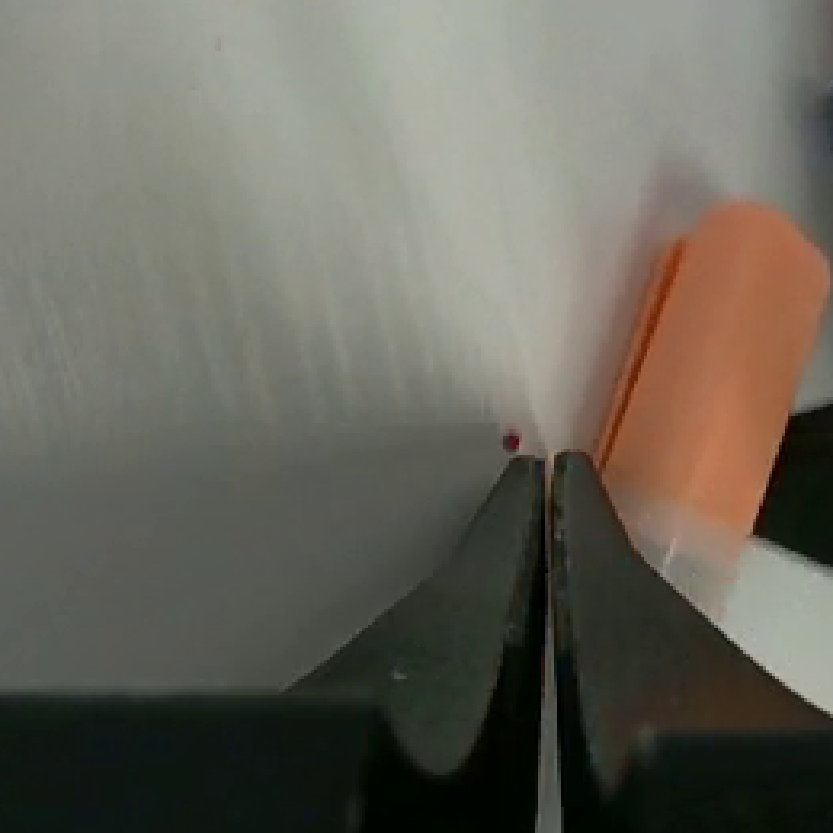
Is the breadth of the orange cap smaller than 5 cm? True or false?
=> True
